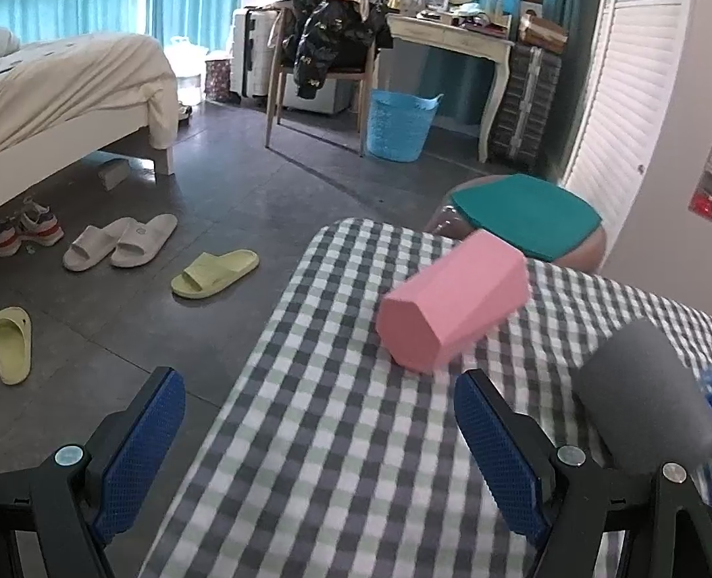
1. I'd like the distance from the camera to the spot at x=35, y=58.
746 mm
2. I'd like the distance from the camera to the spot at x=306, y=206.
1444 mm
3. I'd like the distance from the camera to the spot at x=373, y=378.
238 mm
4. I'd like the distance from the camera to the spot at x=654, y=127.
878 mm
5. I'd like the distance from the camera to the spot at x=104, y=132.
1062 mm
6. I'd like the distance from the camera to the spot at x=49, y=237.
1002 mm
